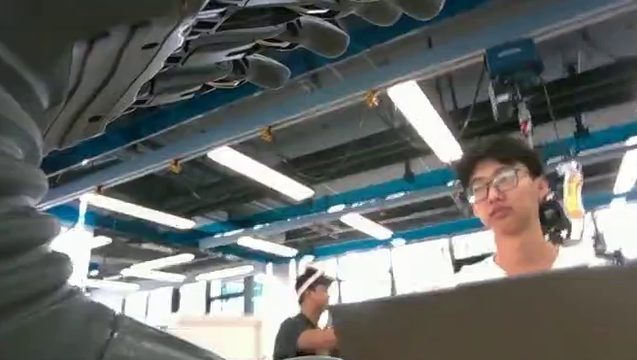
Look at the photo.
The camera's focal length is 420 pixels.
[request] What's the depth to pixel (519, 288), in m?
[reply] 0.31 meters
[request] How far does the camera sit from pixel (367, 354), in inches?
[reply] 15 inches
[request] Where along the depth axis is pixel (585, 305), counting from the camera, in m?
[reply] 0.29 meters
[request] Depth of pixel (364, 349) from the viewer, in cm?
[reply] 38 centimeters
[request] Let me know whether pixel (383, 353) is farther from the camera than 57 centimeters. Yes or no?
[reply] no
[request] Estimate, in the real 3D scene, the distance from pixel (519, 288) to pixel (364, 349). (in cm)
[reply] 15 centimeters
